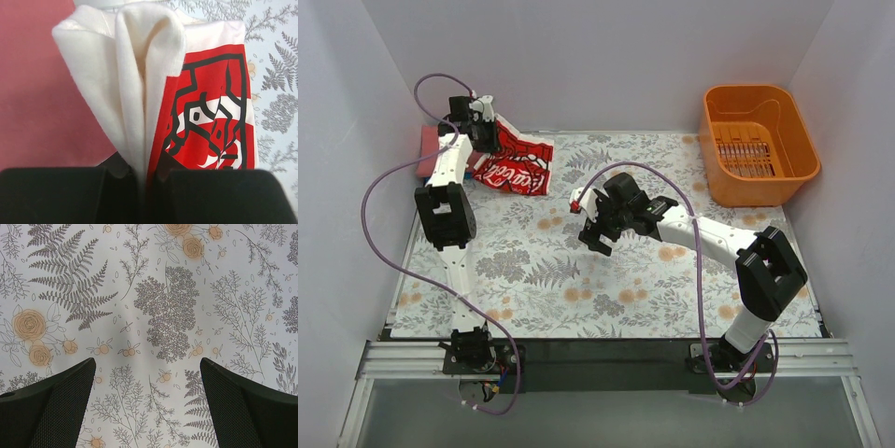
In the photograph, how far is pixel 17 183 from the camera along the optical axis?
0.106 ft

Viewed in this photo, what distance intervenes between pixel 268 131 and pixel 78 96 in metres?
0.271

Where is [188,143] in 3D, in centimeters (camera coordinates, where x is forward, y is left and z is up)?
(19.9, -4.7, -3.2)

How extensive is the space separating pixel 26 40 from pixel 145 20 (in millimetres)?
151

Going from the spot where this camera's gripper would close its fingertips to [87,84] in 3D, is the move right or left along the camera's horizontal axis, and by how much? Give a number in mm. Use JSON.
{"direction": "left", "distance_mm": 25}

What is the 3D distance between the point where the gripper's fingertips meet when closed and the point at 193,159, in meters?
0.078

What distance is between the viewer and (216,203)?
0.030m

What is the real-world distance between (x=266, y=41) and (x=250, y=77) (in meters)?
0.057

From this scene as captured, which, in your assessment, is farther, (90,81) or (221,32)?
(221,32)

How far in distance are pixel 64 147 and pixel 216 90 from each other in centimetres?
18.4

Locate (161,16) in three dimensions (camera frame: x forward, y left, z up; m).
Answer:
(0.082, -0.007, 0.044)

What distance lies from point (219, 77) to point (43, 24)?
0.200 metres

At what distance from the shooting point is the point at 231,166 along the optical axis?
236 millimetres

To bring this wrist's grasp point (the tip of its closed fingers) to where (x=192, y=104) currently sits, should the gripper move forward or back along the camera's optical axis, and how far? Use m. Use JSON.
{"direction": "forward", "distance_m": 0.057}

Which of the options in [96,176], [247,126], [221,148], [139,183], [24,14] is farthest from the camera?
[247,126]

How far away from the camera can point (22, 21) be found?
0.573 ft

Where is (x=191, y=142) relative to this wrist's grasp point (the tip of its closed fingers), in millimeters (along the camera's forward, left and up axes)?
(50, -52, -14)

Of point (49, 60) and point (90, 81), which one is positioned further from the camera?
point (49, 60)

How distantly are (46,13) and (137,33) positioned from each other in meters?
0.146

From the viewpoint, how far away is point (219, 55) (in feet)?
0.734

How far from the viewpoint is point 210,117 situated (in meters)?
0.212

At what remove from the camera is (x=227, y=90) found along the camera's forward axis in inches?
9.16

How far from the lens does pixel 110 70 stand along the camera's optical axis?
0.082 m

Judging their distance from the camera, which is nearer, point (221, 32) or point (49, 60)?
point (49, 60)

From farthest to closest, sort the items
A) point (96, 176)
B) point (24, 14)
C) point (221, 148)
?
1. point (221, 148)
2. point (24, 14)
3. point (96, 176)

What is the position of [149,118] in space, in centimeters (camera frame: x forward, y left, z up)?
(7.9, -0.1, -0.2)

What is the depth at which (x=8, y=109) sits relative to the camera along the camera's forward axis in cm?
17.8
